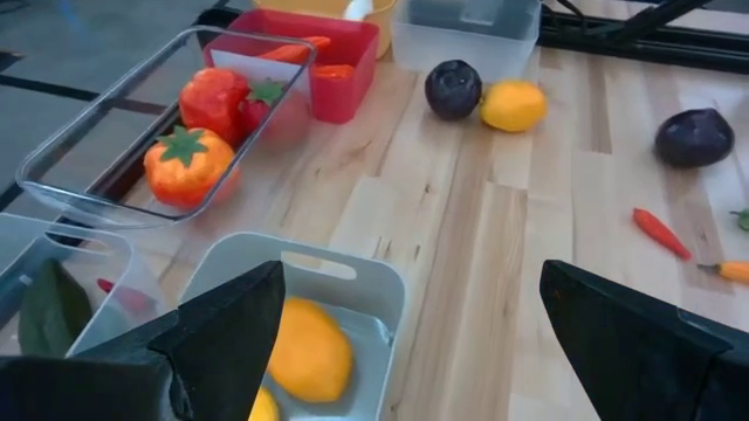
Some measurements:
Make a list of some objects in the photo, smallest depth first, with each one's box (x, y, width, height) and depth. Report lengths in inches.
- yellow lemon: [268, 298, 85, 105], 9.5 in
- clear plastic container: [0, 214, 173, 142], 9.9 in
- red chili pepper: [97, 278, 57, 34], 10.6 in
- clear plastic container: [181, 233, 225, 188], 11.4 in
- orange pumpkin: [144, 126, 95, 83], 13.2 in
- clear plastic container: [16, 26, 300, 203], 13.6 in
- red chili pepper: [633, 208, 59, 53], 14.1 in
- dark purple eggplant: [655, 108, 80, 60], 14.8 in
- red tomato: [179, 68, 70, 78], 15.2 in
- orange carrot: [259, 36, 72, 28], 15.5 in
- red tomato: [240, 81, 71, 66], 15.8 in
- yellow lemon: [480, 80, 68, 52], 16.4 in
- dark purple eggplant: [425, 60, 57, 60], 16.7 in
- clear plastic container: [392, 0, 150, 83], 18.2 in
- red chili pepper: [312, 64, 43, 14], 18.8 in
- red plastic bin: [228, 9, 151, 115], 19.0 in

